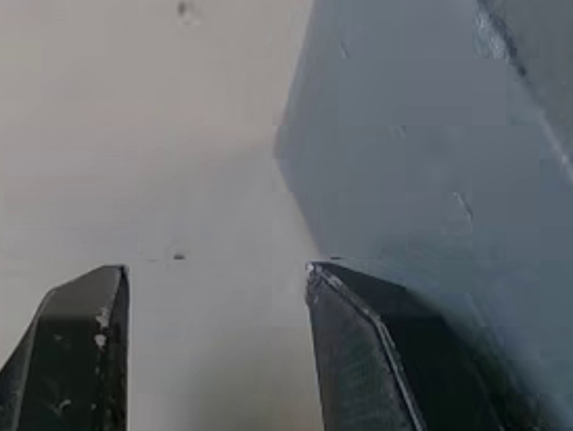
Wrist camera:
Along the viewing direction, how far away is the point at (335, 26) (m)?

I'd say 0.094 metres.

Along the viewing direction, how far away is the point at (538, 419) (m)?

I'd say 0.073 metres.

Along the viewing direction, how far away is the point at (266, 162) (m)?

I'd say 0.124 metres.

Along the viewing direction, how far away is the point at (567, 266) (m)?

I'd say 0.068 metres.

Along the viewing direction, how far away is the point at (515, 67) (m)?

I'd say 0.070 metres.

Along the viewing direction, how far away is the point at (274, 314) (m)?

I'd say 0.112 metres.

